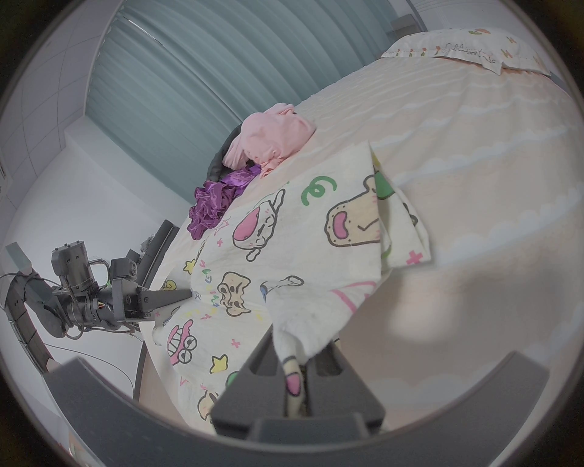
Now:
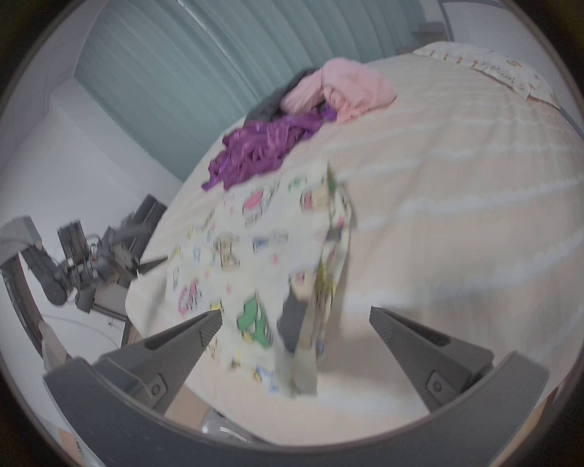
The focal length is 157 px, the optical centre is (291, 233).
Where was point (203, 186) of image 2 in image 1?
[188, 229]
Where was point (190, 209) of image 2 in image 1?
[180, 247]
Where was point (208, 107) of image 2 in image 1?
[209, 141]
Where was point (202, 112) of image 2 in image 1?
[204, 146]
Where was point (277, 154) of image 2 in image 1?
[216, 213]
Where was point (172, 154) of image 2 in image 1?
[183, 183]
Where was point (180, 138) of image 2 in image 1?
[189, 170]
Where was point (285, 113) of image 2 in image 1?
[229, 170]
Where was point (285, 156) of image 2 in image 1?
[223, 212]
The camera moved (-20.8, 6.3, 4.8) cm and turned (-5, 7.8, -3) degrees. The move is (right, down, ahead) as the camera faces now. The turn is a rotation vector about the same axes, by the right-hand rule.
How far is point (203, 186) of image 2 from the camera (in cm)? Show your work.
Match in image 1: (188, 229)
Lens distortion: too large to triangulate
Depth by eye: about 45.4 cm
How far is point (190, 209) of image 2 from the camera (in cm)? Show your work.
Match in image 1: (180, 247)
Lens distortion: too large to triangulate
Depth by eye: about 45.9 cm
